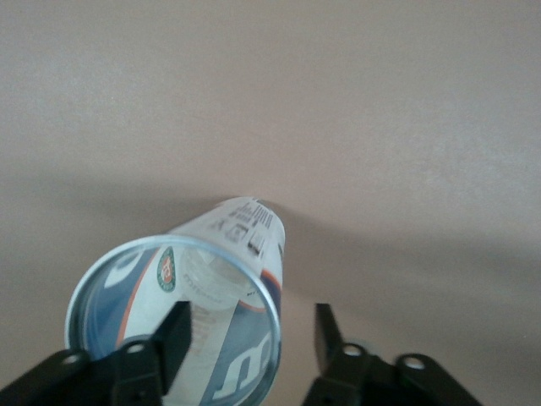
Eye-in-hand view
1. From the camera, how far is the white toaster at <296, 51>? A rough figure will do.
No white toaster in view, so I can't say.
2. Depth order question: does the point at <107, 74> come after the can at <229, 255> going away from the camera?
yep
